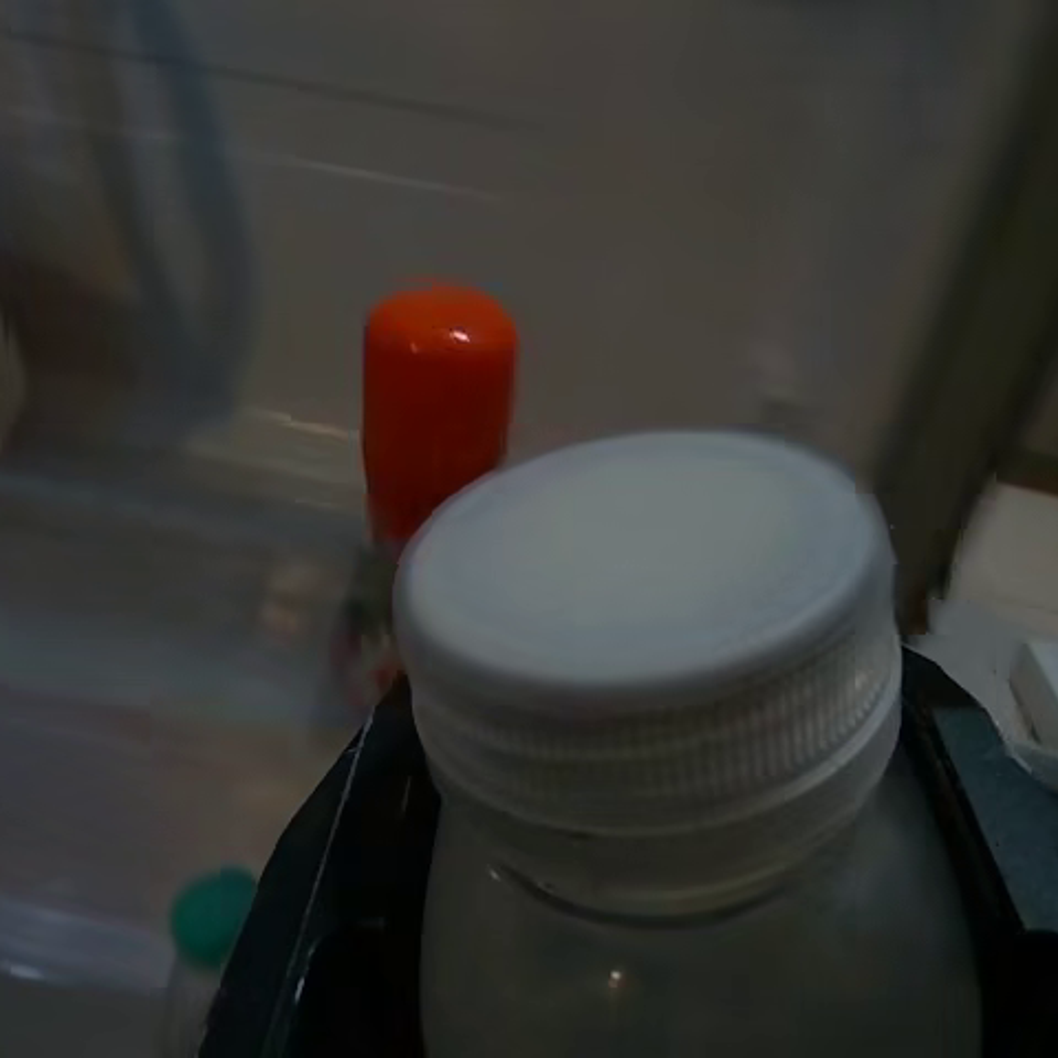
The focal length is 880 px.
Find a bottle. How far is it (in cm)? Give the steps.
Location: (688, 860)
Opposite edges: (433, 770), (894, 739)
Apparent size = √((894 − 433)² + (770 − 739)²) = 462 px
Physical size ≈ 3.4 cm
Depth = focal length × physical size / apparent size = 880 × 3.4 / 462 = 6.5 cm
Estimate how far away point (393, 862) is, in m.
0.070
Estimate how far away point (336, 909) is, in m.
0.067
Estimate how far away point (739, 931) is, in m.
0.065
